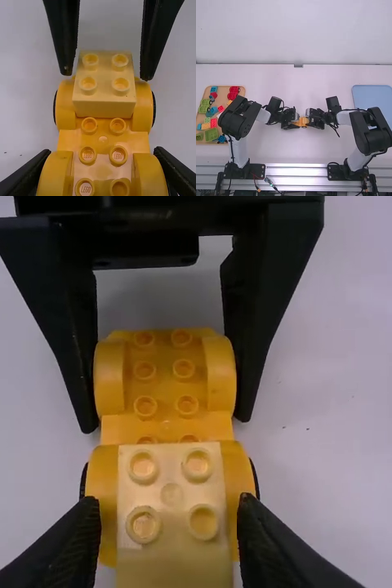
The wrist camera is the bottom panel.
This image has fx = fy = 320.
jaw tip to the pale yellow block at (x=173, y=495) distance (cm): 0.6
